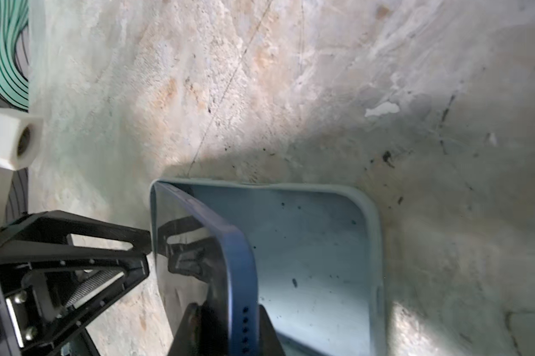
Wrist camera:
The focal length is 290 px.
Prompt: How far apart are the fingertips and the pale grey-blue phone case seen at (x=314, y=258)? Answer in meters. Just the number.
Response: 0.049

